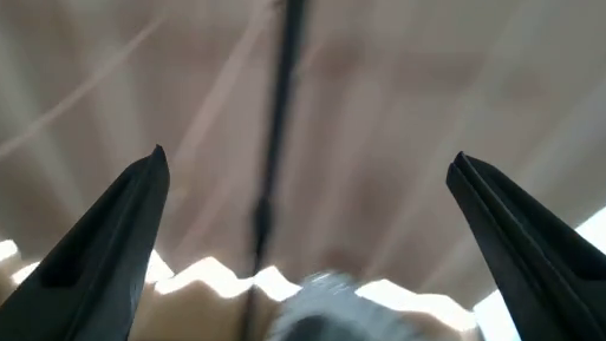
**I'm trying to figure out if pixel 168,129 or pixel 7,268 is closer to the camera. Which? Answer in a sentence.**
That's pixel 168,129.

**Range to pixel 209,185? Answer in a sentence.**
I'd say 89.0cm.

**Tell me the distance between pixel 7,268 and pixel 209,185. Tell me briefly.**
About 64.5cm.

**Quick one: depth of pixel 187,339? Tell me briefly.**
Looks like 98.4cm.

